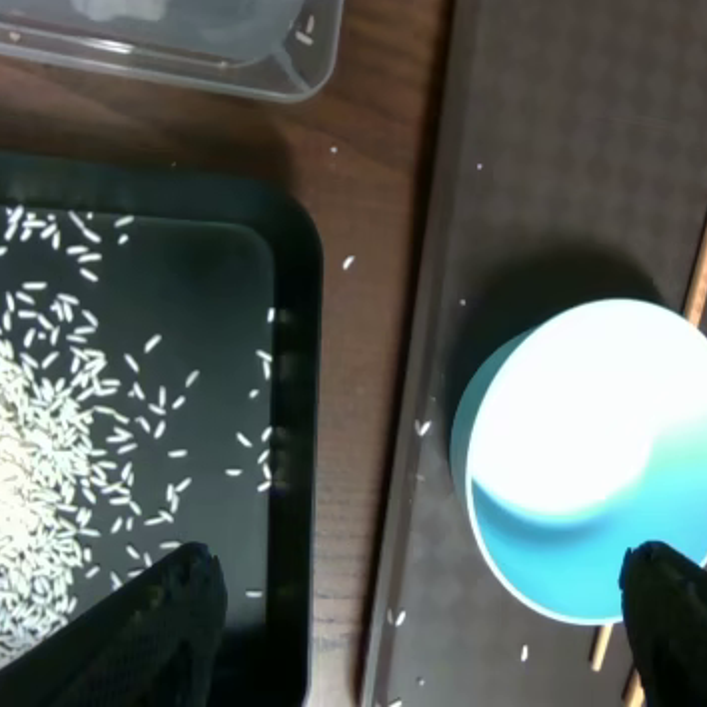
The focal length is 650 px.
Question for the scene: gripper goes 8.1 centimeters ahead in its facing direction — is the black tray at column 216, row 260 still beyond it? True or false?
True.

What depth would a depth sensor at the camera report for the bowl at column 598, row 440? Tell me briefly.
I'd estimate 28.2 centimeters.

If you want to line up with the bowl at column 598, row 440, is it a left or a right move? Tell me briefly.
Right, as far as I can tell.

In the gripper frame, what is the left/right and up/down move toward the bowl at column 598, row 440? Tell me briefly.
The gripper should go 7.8 centimeters right and 8.8 centimeters down.

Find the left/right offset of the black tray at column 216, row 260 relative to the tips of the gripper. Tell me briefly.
Around 7.1 centimeters left.

